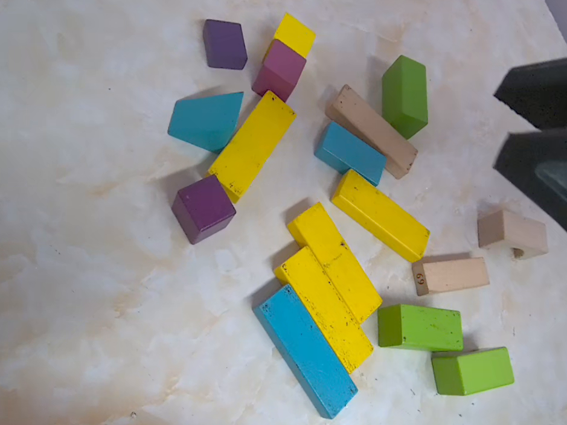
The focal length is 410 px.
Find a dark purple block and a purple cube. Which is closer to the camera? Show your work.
Dark purple block: at (224, 41), depth ≈ 31.9 cm
Purple cube: at (203, 209), depth ≈ 26.4 cm
Compare the depths: 26.4 < 31.9
Answer: purple cube
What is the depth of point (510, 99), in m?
0.21
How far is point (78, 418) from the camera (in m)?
0.23
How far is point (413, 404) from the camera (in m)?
0.33
